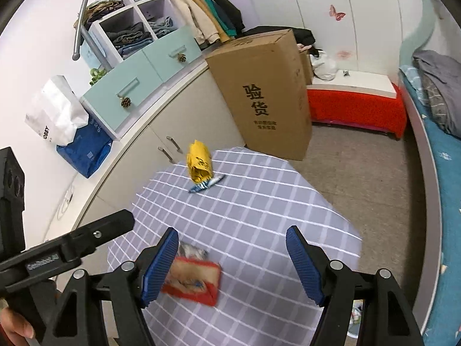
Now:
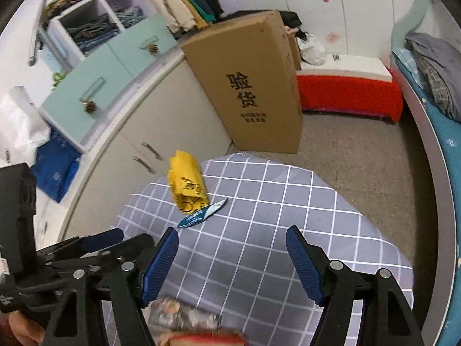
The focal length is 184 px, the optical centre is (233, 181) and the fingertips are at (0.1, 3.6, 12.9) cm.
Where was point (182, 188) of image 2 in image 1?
[195, 164]
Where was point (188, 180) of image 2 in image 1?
[200, 159]
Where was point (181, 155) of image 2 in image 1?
[198, 144]
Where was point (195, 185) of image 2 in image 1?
[204, 163]
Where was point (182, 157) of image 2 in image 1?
[198, 145]
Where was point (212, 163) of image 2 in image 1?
[219, 152]
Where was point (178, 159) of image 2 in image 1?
[195, 146]
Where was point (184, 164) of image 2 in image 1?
[199, 149]
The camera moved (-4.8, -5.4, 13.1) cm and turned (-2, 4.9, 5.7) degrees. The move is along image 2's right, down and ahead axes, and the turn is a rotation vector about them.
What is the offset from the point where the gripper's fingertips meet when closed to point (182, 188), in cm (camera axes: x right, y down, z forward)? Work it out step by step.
In image 1: (195, 164)
Lens distortion: too large to triangulate
Depth by eye: about 26.6 cm
Right of the camera: about -7.5 cm
Down from the camera: about 1.1 cm
From the fingertips = (right, down, depth) - fingertips = (-7.5, 1.1, 26.6) - (0.1, 3.6, 12.9) = (-7.6, -2.5, 13.7) cm
Is that point where the fingertips would close? no
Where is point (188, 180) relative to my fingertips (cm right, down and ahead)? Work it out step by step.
In image 1: (200, 159)
Lens distortion: small
Corrected for the turn = (200, 159) rotated by (2, -4.9, -5.7) degrees = (181, 156)
Parallax in y = 156 - 180 = -24 px
Pixels from centre = 156 - 181 = -25 px
Depth = (focal length * move down - pixels from centre * move ahead) / parallax = (184 * (-5.4) - (-25) * 13.1) / (-24) = (-993.6 - (-327.5)) / (-24) = -666.1 / (-24) = 27.8 cm
Right of the camera = (x - centre x) * depth / focal length = (188 - 233) * 27.8 / 184 = -6.8 cm
Down from the camera = (y - centre y) * depth / focal length = (180 - 181) * 27.8 / 184 = -0.2 cm
From the fingertips = (right, down, depth) - fingertips = (-6.8, -0.2, 27.8) - (0.1, 3.6, 12.9) = (-6.9, -3.8, 14.9) cm
Is that point where the fingertips would close? no
